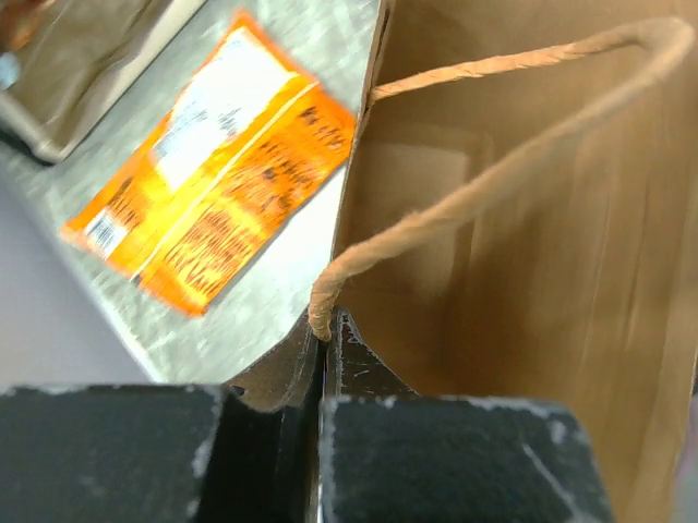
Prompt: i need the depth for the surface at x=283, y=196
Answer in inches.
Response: approximately 16.2 in

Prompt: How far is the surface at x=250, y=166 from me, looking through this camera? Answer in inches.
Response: approximately 15.9 in

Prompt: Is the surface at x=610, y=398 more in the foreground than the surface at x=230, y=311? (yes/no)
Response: yes

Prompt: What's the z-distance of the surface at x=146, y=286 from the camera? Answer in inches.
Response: approximately 17.3 in

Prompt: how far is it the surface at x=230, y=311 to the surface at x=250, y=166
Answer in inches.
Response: approximately 6.0 in

